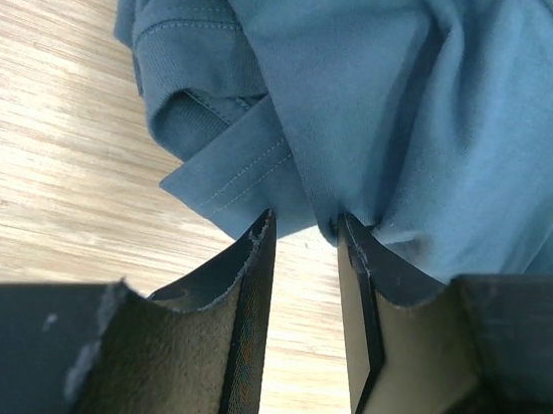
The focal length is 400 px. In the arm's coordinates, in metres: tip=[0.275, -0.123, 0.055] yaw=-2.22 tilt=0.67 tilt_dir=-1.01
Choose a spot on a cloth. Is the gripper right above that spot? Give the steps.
Cloth: pixel (433, 86)
Where the gripper would land: (306, 220)
Offset right in the picture ≈ 0.041 m
Offset up in the picture ≈ 0.050 m
Picture right, in the arm's axes = (cos(yaw), sin(yaw)) = (cos(-2.22), sin(-2.22)) = (-0.605, -0.797)
Picture up, in the arm's axes = (-sin(yaw), cos(yaw)) = (0.797, -0.605)
Move = offset right × picture right + offset up × picture up = 0.041 × (-0.605, -0.797) + 0.050 × (0.797, -0.605) = (0.015, -0.063) m
Target = tip + move = (0.275, -0.123) + (0.015, -0.063) = (0.290, -0.186) m
Length of the move = √(0.015² + (-0.063)²) = 0.065 m
Lined up (within 0.02 m)? 0.065 ≥ 0.02, so no
